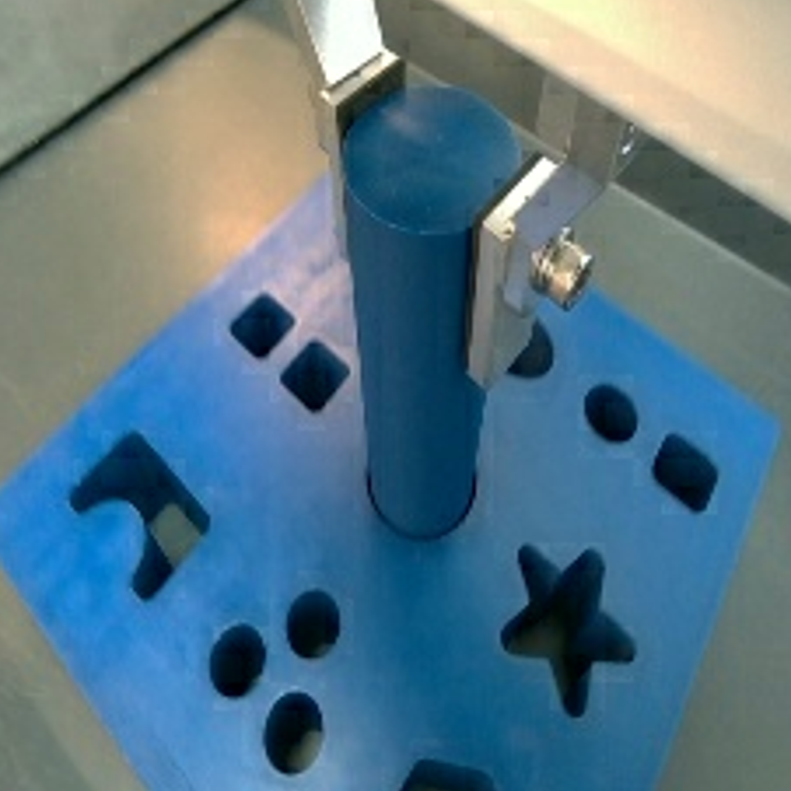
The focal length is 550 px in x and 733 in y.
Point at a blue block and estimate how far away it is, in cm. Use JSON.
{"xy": [621, 488], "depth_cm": 21.1}
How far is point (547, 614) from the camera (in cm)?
23.5
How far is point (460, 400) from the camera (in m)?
0.142
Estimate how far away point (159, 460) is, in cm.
21.7
